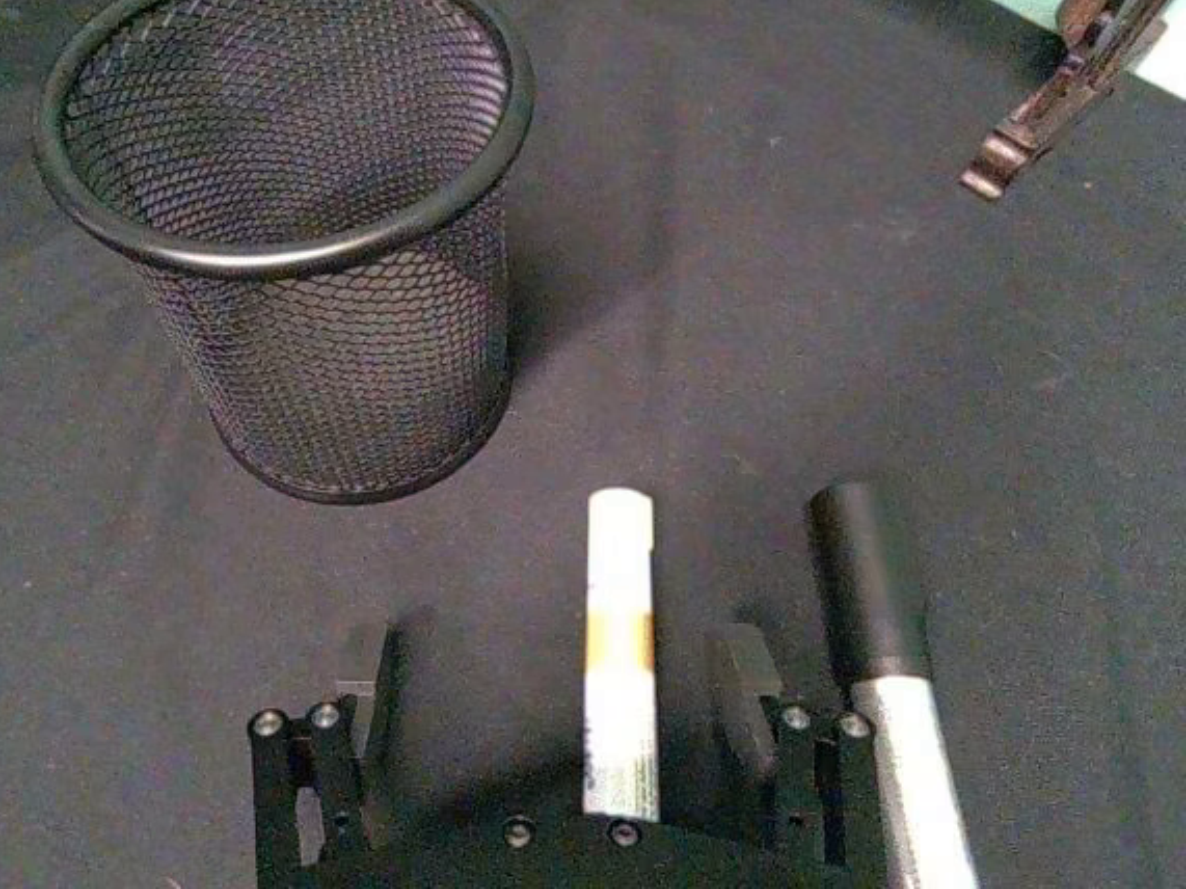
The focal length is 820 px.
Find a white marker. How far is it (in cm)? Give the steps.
Pixel: (622, 599)
Edges: (584, 655), (653, 655)
Apparent span = 653 − 584 = 69 px
Actual span ≈ 1.5 cm
Distance from the camera = focal length × actual span ÷ apparent span = 820 × 1.5 ÷ 69 = 17.8 cm
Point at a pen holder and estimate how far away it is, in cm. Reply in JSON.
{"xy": [273, 260], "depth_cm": 12.5}
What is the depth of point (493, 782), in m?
0.172
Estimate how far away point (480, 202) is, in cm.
13.4
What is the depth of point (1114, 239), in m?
0.259
